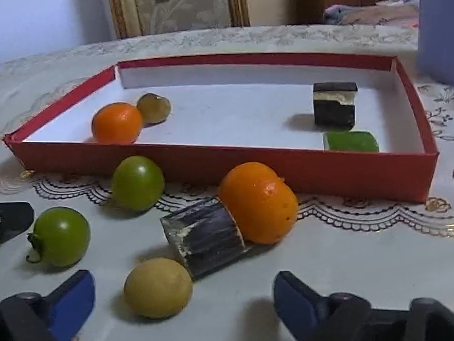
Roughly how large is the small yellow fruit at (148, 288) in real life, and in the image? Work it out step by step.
Physical size ≈ 3.1 cm
Edge pixels: (123, 288), (192, 288)
Apparent size = 192 - 123 = 69 px
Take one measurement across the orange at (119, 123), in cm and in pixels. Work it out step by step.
Physical size ≈ 4.3 cm
Edge pixels: (91, 123), (142, 123)
Apparent size = 142 - 91 = 51 px
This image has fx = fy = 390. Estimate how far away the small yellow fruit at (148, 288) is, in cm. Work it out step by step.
Distance = focal length * physical size / apparent size = 390 * 3.1 / 69 = 17.5 cm
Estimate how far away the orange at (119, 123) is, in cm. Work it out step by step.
Distance = focal length * physical size / apparent size = 390 * 4.3 / 51 = 32.9 cm
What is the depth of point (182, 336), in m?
0.16
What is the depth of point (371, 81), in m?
0.34
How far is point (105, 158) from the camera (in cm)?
26.6
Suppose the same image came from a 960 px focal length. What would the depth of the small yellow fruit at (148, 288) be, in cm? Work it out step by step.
Distance = focal length * physical size / apparent size = 960 * 3.1 / 69 = 43.1 cm
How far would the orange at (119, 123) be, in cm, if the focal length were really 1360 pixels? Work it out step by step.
Distance = focal length * physical size / apparent size = 1360 * 4.3 / 51 = 114.7 cm
